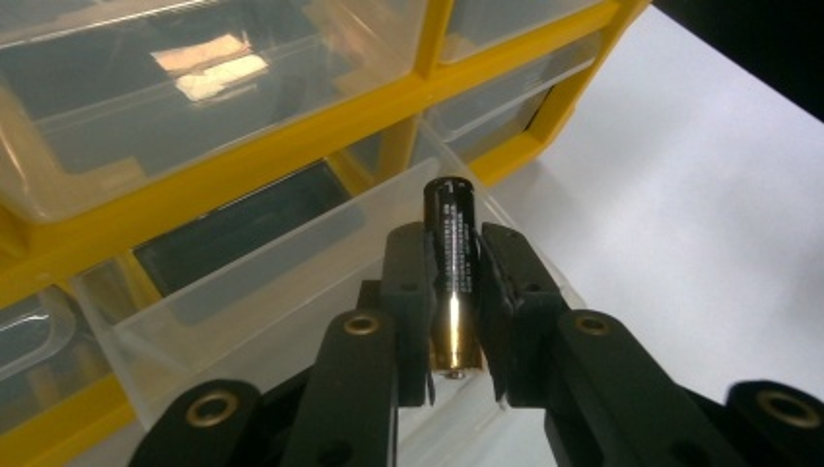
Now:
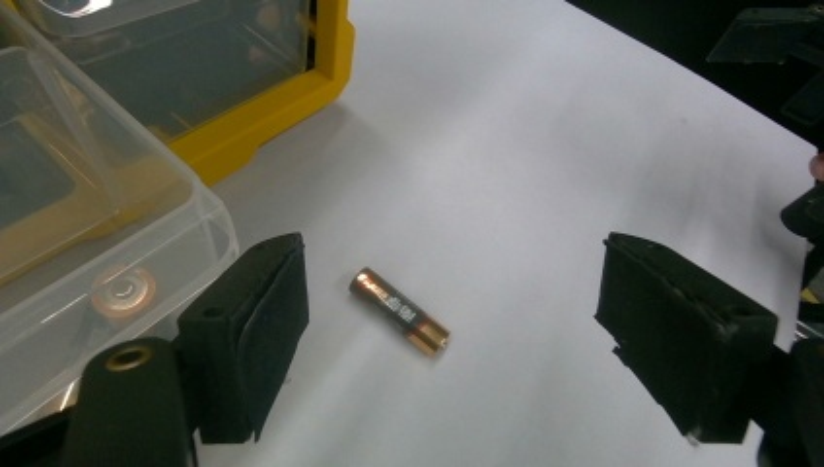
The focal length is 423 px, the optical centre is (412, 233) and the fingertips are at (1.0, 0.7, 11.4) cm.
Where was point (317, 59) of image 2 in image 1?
[533, 124]
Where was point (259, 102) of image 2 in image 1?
[487, 158]
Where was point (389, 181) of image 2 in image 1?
[576, 237]
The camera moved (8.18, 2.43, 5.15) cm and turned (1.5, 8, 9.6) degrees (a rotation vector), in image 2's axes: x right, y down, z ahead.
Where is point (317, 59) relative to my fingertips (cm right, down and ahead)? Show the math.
In image 1: (533, 124)
Lens distortion: small
With the camera's turn undone = (533, 124) rotated by (-1.5, -8, -9.6) degrees = (453, 125)
Shift in x = 453 - 317 = 136 px
Pixels from centre = 453 - 412 = 41 px
Depth = (focal length * move right - pixels from centre * move ahead) / shift = (423 * 8.18 - 41 * 5.15) / 136 = (3460.14 - 211.15) / 136 = 3248.99 / 136 = 23.9 cm
Right of the camera = (x - centre x) * depth / focal length = (317 - 412) * 23.9 / 423 = -5.4 cm
Down from the camera = (y - centre y) * depth / focal length = (59 - 233) * 23.9 / 423 = -9.8 cm
From the fingertips = (right, down, depth) - fingertips = (-5.4, -9.8, 23.9) - (1.0, 0.7, 11.4) = (-6.4, -10.5, 12.5) cm
Between the fingers? no
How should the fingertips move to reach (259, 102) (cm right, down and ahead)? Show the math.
In image 1: (487, 158)
Lens distortion: small
With the camera's turn undone = (487, 158) rotated by (-1.5, -8, -9.6) degrees = (415, 164)
Shift in x = 415 - 259 = 156 px
Pixels from centre = 415 - 412 = 3 px
Depth = (focal length * move right - pixels from centre * move ahead) / shift = (423 * 8.18 - 3 * 5.15) / 156 = (3460.14 - 15.45) / 156 = 3444.69 / 156 = 22.1 cm
Right of the camera = (x - centre x) * depth / focal length = (259 - 412) * 22.1 / 423 = -8.0 cm
Down from the camera = (y - centre y) * depth / focal length = (102 - 233) * 22.1 / 423 = -6.8 cm
From the fingertips = (right, down, depth) - fingertips = (-8.0, -6.8, 22.1) - (1.0, 0.7, 11.4) = (-9.0, -7.5, 10.7) cm
Between the fingers? no
